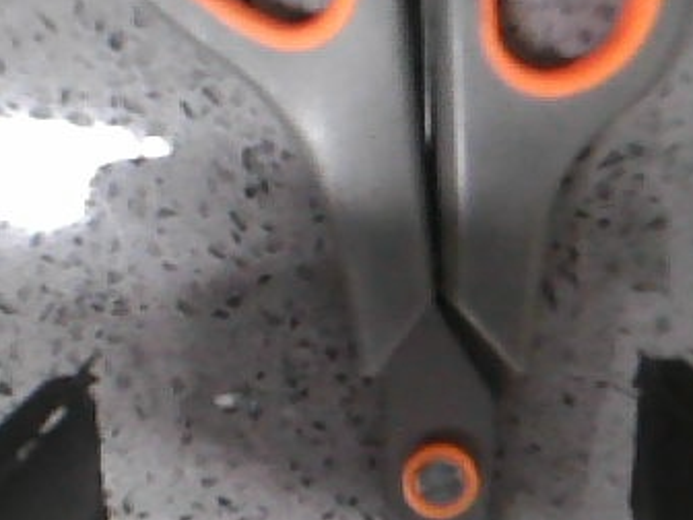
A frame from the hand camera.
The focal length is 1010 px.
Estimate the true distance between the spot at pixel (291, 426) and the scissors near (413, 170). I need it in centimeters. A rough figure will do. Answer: 4
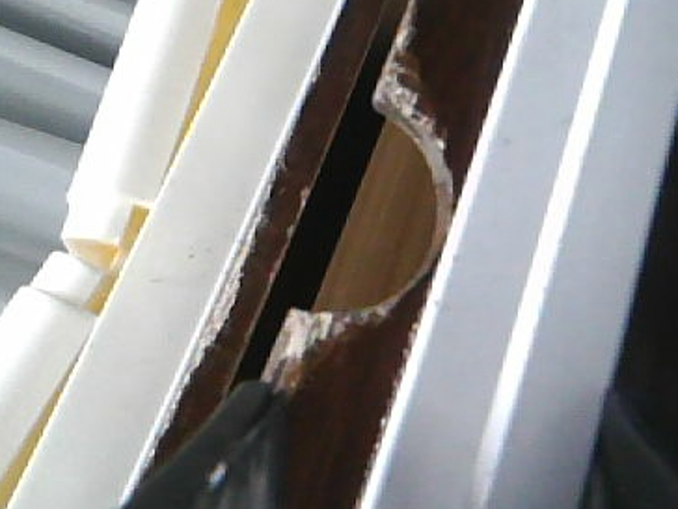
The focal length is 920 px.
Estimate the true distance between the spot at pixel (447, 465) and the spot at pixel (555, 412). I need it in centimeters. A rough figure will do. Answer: 3
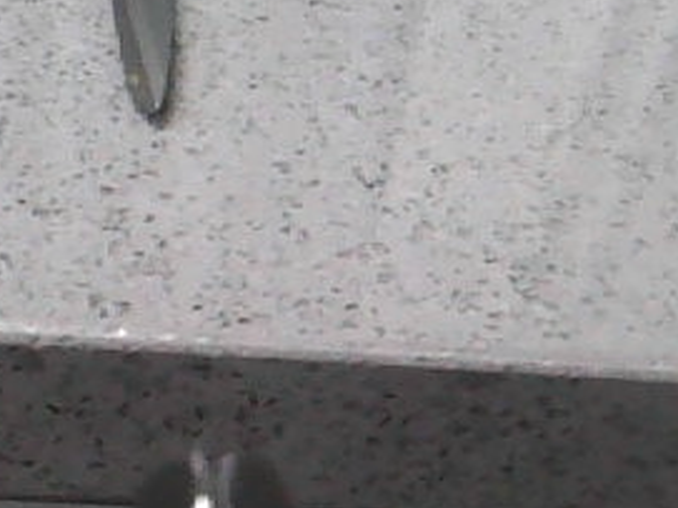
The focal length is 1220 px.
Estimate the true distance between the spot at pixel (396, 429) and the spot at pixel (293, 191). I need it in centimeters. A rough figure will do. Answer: 5
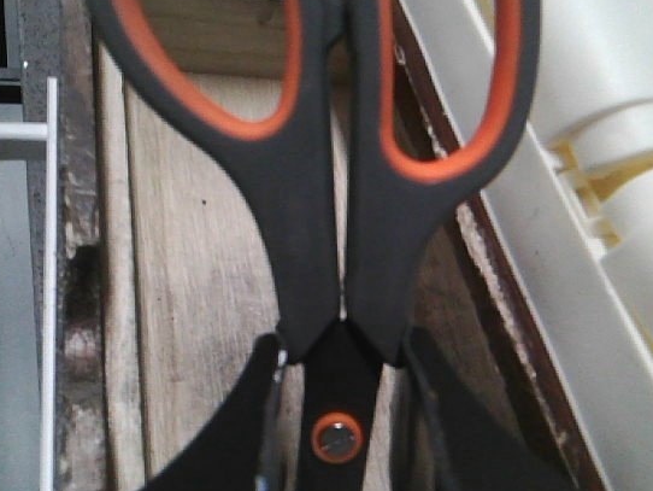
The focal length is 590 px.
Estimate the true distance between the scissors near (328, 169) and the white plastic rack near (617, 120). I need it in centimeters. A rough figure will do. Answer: 9
